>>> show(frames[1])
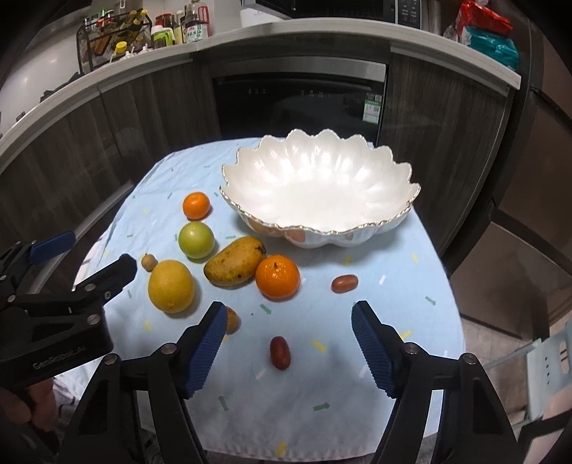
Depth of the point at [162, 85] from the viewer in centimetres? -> 47.9
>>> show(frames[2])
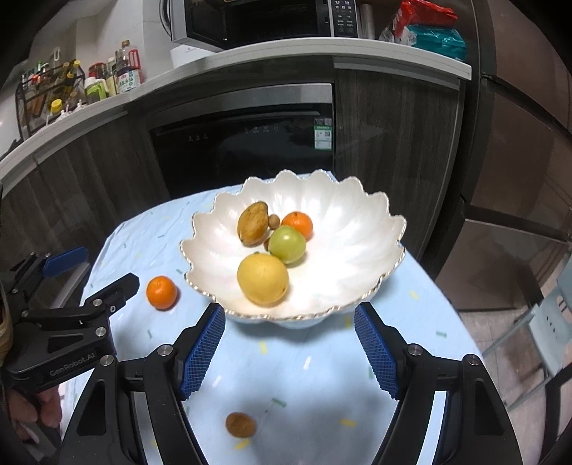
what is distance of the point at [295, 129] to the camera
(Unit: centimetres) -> 49.8
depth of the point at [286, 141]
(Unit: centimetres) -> 52.7
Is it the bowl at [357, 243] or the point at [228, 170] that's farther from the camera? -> point at [228, 170]
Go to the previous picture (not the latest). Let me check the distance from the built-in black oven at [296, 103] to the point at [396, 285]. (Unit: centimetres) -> 57.5
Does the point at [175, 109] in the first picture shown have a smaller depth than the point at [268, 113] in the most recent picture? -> no
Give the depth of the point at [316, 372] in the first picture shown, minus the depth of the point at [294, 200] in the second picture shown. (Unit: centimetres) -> -19.7
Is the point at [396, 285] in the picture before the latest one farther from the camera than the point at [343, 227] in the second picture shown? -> no
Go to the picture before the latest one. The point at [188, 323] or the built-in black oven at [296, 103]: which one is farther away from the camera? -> built-in black oven at [296, 103]
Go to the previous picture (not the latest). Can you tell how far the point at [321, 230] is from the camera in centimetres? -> 29.3
